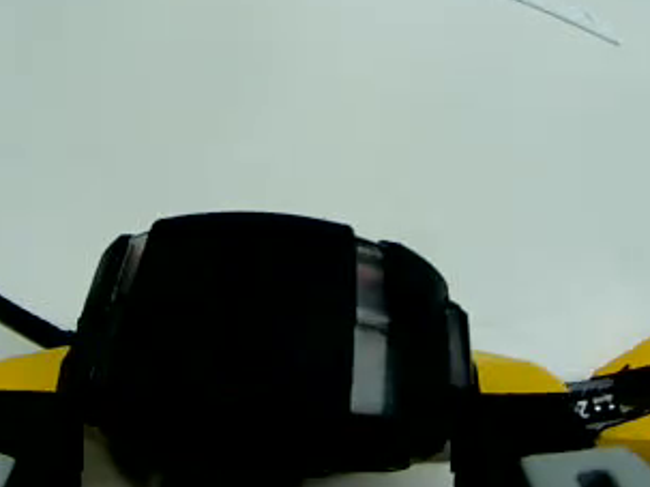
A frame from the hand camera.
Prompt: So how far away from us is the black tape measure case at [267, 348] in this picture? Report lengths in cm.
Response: 7.1 cm

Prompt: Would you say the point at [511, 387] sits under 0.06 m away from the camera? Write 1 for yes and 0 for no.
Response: 0

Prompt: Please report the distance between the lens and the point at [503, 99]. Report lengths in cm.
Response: 26.0 cm

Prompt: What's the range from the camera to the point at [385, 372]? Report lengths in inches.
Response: 3.0 in

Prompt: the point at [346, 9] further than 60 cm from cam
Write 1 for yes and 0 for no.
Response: 0

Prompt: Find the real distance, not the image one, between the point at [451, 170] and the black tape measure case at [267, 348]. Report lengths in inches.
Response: 6.6 in

